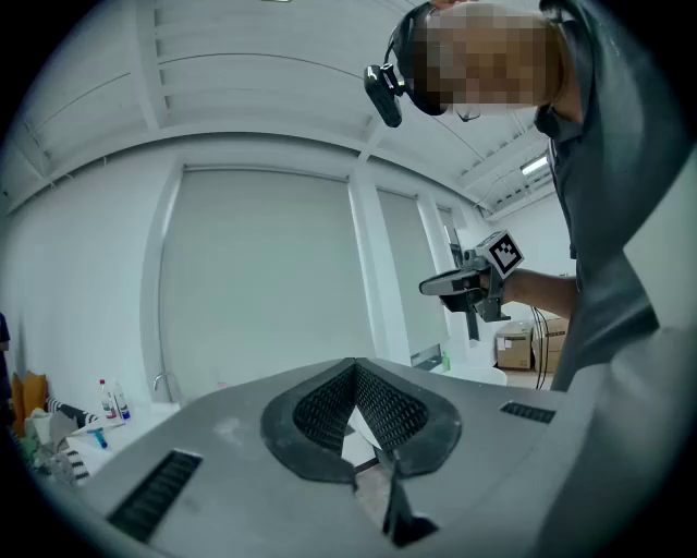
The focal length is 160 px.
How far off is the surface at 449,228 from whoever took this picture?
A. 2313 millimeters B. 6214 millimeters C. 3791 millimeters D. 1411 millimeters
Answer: A.
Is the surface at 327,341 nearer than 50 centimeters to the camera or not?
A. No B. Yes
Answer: A.
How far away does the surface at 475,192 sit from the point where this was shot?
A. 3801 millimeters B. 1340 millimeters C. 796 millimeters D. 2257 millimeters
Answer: D.
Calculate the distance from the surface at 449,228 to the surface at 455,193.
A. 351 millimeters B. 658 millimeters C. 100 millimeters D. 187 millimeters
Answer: B.
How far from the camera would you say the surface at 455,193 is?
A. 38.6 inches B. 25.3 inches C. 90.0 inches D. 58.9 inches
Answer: C.
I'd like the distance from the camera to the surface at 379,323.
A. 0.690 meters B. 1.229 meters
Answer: B.
